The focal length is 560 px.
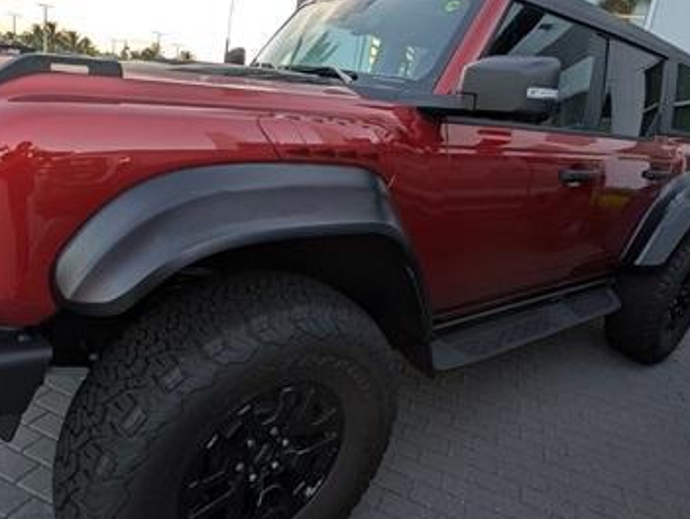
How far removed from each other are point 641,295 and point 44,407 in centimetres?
344

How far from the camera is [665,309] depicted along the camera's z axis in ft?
12.0

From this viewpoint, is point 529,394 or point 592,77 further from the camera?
point 529,394

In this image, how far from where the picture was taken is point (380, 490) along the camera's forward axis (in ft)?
7.91

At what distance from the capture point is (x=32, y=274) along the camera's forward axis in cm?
130

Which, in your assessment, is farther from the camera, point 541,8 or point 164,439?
point 541,8

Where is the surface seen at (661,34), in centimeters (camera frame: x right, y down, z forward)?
(436, -312, 760)

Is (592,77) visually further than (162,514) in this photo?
Yes

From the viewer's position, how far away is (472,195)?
211cm

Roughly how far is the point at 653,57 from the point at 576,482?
2367mm

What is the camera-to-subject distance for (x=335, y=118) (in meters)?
1.65

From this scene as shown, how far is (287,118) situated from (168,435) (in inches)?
34.6

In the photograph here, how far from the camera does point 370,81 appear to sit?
217cm

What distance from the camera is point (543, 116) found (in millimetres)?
2035

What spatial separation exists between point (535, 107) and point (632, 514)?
1.84 m

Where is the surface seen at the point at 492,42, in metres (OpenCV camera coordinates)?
(0.57, -0.84, 2.12)

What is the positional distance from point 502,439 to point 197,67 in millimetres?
2268

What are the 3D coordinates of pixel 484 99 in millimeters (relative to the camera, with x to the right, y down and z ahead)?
(436, -505, 1730)

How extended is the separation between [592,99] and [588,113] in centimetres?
8

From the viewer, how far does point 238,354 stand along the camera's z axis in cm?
147

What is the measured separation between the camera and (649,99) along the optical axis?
3248mm

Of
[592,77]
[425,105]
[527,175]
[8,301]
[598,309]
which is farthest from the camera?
[598,309]

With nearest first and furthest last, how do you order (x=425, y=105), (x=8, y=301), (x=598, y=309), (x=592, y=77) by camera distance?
(x=8, y=301) < (x=425, y=105) < (x=592, y=77) < (x=598, y=309)
